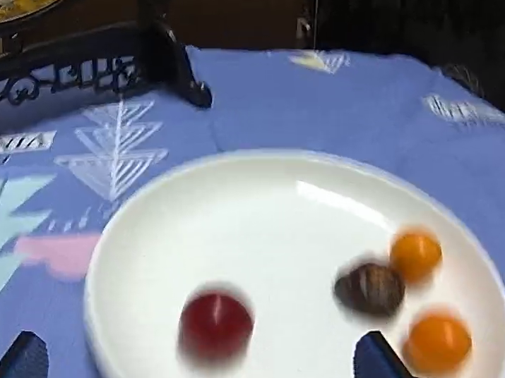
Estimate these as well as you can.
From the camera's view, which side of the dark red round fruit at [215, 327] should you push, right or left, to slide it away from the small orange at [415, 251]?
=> Right.
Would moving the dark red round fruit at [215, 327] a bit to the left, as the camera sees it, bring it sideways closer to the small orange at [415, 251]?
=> No.
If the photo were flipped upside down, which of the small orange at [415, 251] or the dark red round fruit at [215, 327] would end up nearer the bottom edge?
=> The small orange.
